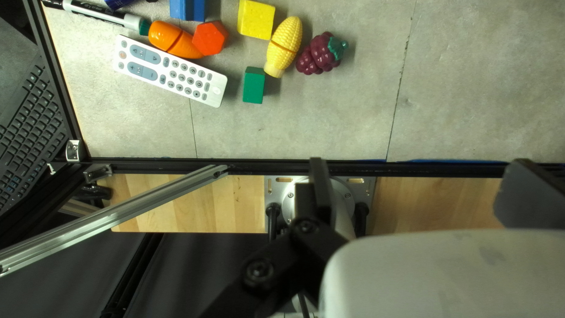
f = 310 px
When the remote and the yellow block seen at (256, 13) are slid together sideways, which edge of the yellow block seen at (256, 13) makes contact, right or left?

Left

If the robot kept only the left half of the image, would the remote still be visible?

Yes

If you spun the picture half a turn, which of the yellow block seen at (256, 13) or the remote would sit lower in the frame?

The yellow block

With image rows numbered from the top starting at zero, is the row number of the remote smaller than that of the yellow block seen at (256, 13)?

No

